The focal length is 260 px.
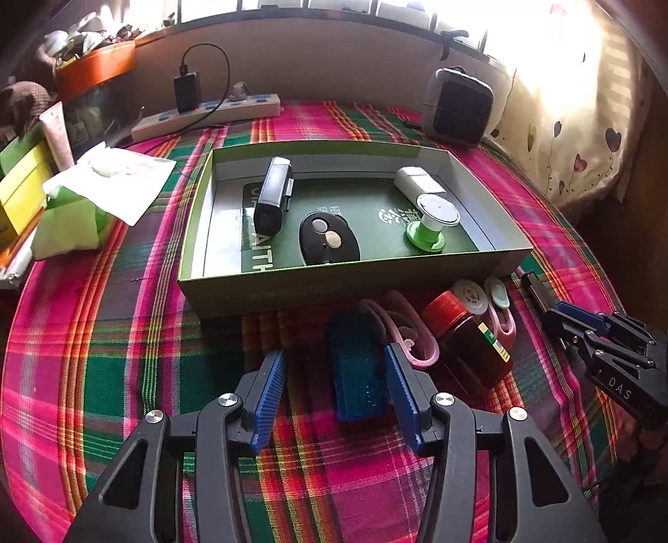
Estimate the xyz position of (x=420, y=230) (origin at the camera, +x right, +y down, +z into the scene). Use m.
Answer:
(0.065, -0.040, 0.182)

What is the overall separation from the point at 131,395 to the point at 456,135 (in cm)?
50.9

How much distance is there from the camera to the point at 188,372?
0.377ft

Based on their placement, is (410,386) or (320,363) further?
(320,363)

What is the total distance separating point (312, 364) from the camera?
12.8 centimetres

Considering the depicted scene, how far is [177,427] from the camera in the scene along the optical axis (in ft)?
0.207

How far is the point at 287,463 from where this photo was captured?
0.097 metres

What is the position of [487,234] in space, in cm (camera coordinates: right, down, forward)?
(14.6, -4.6, 20.8)

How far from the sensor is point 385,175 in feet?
0.795

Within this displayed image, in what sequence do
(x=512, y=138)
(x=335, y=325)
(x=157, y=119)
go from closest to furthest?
1. (x=335, y=325)
2. (x=157, y=119)
3. (x=512, y=138)

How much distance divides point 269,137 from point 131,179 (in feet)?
0.569

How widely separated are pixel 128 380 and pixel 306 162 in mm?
223

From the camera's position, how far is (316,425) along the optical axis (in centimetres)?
10.9

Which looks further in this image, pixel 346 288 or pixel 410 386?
pixel 346 288

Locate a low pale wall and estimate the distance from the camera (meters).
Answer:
[334,63], 0.396 meters

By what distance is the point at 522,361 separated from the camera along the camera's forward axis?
0.460 feet

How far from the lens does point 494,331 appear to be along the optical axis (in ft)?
0.429

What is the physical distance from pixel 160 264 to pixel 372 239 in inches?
6.11
